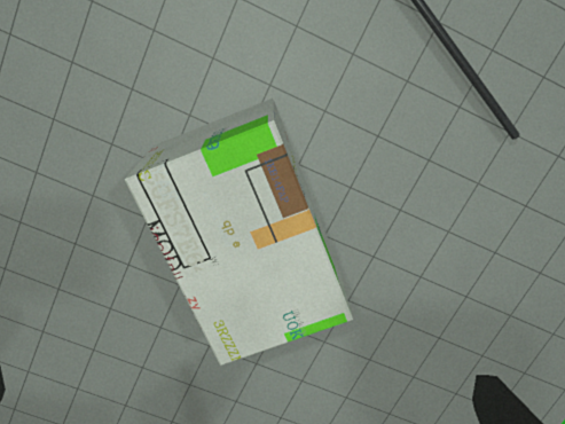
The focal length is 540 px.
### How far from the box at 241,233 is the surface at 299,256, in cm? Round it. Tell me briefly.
I'd say 2 centimeters.

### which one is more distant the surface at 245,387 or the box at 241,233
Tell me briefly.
The surface at 245,387 is farther.

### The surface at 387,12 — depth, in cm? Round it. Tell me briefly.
Looks like 20 centimeters.

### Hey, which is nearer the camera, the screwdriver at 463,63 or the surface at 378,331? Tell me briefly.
Pretty sure it's the screwdriver at 463,63.

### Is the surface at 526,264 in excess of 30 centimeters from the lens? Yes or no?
No.

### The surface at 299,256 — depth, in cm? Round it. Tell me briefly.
The camera is 18 centimeters from the surface at 299,256.

